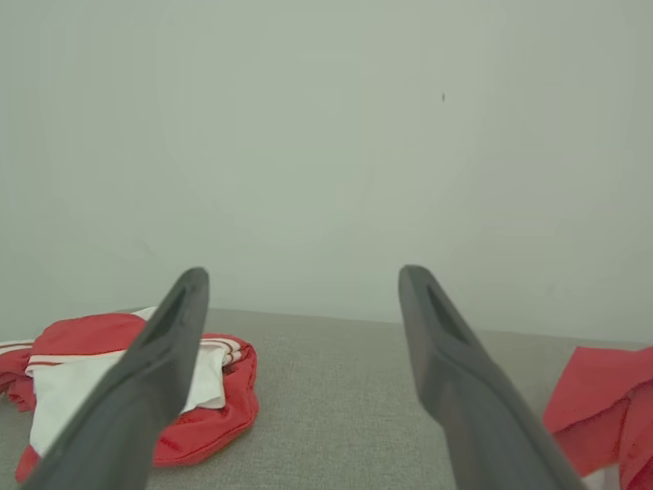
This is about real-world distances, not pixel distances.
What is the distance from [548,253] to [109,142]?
2.047ft

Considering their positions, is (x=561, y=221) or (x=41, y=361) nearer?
(x=41, y=361)

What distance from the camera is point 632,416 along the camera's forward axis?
28.1 cm

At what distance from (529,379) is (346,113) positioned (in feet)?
1.257

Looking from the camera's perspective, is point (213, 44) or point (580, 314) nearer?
point (213, 44)

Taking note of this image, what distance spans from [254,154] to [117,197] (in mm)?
212

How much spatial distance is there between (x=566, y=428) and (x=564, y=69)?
461 millimetres

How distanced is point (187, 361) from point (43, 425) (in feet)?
0.898

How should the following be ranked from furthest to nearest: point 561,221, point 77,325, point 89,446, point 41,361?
point 561,221 > point 77,325 > point 41,361 > point 89,446

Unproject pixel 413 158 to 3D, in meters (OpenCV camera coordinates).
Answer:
(0.114, -0.113, 0.622)

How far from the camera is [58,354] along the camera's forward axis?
0.344 meters

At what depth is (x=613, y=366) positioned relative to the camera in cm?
31.7

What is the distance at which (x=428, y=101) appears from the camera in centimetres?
60.4

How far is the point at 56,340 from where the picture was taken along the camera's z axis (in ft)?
1.189

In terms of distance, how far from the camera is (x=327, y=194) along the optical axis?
0.639 meters

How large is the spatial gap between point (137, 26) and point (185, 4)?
70mm

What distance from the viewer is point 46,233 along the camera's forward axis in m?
0.675

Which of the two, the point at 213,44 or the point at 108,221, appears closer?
the point at 213,44

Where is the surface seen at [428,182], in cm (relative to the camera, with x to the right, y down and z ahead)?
(13.4, -8.2, 62.9)

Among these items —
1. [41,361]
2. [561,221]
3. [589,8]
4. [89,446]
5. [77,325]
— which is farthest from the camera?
[561,221]

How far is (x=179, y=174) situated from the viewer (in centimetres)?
64.3

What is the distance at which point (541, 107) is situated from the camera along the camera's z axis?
60.0 cm

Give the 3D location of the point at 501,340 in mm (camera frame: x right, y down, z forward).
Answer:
(183, 100, 490)
